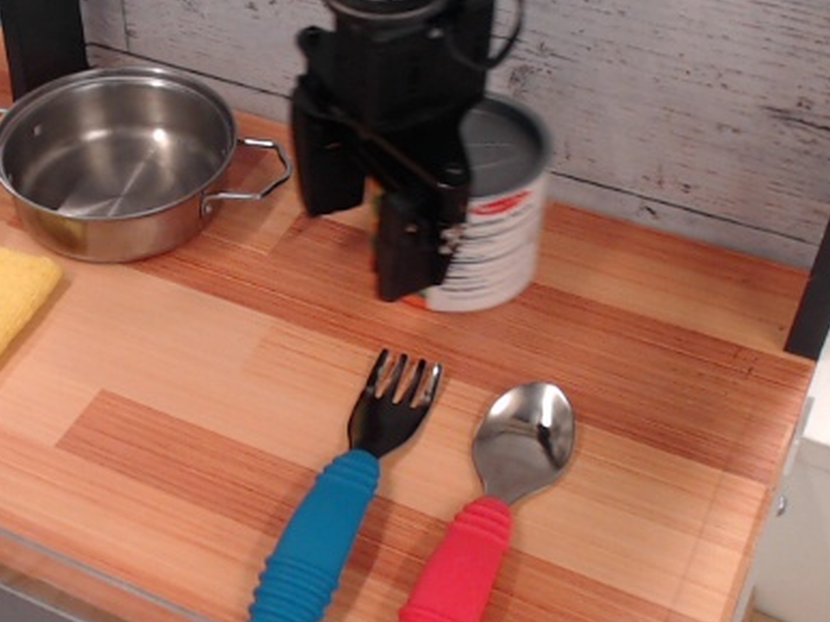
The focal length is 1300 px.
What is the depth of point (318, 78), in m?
0.47
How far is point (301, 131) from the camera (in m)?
0.48
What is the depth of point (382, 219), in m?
0.44
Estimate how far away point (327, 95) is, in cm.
47.1
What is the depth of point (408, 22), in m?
0.40
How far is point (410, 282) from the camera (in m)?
0.46
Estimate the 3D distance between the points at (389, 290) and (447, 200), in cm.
4.9
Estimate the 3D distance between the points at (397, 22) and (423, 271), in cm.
9.6
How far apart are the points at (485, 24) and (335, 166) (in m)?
0.09
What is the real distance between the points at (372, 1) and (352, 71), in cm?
3.2
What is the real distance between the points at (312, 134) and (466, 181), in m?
0.08
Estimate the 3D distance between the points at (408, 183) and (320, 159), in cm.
5.7
